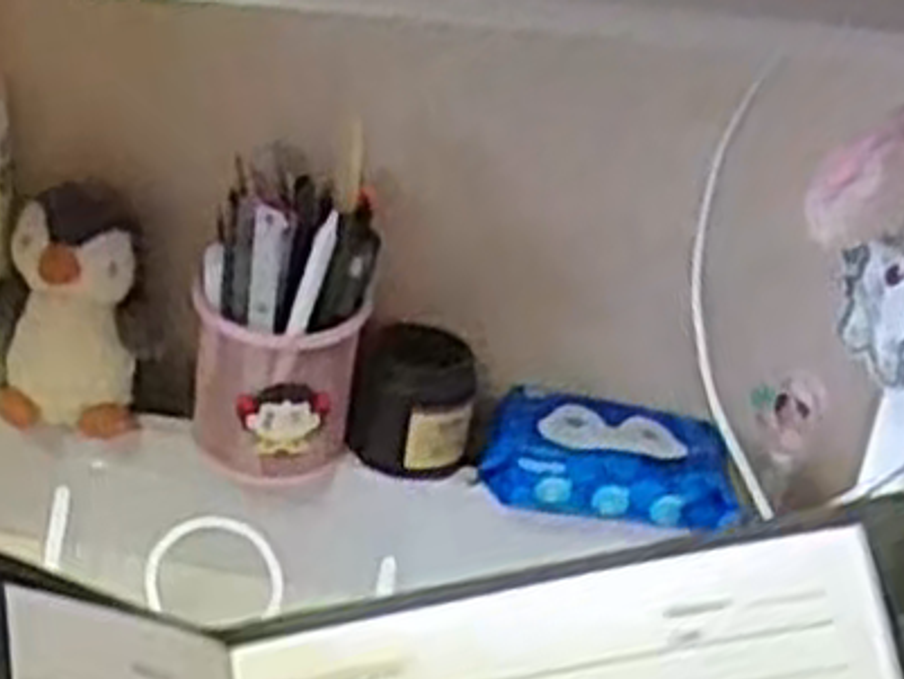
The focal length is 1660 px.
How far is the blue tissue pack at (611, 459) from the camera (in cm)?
85.0
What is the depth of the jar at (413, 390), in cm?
86.0
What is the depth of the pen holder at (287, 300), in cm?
83.4
